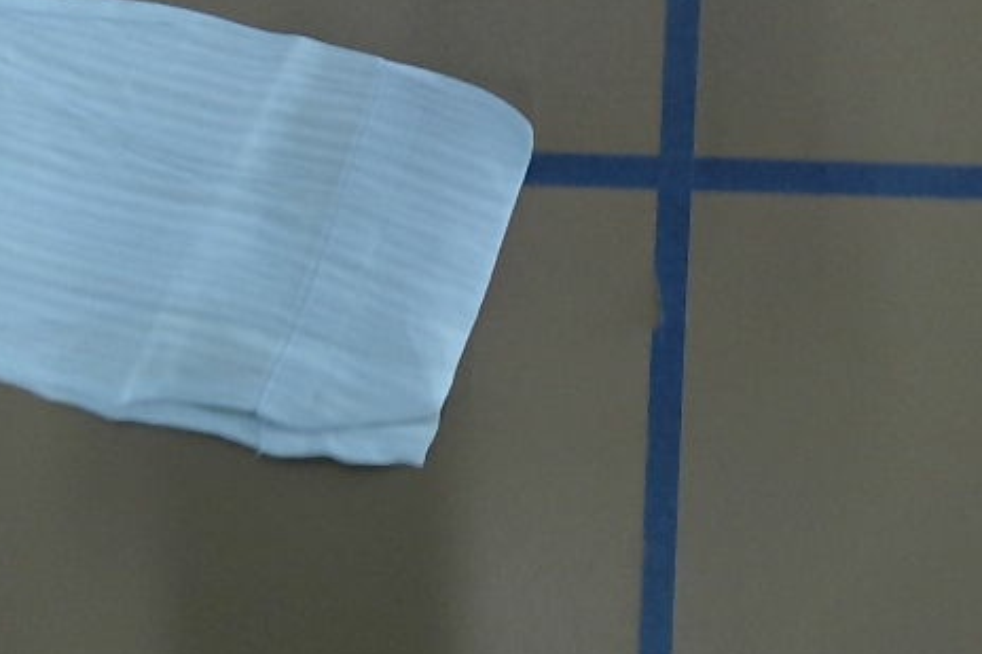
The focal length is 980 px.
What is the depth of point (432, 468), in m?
0.294
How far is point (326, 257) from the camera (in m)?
0.290
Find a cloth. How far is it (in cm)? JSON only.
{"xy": [147, 212], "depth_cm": 29.3}
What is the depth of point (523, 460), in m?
0.292
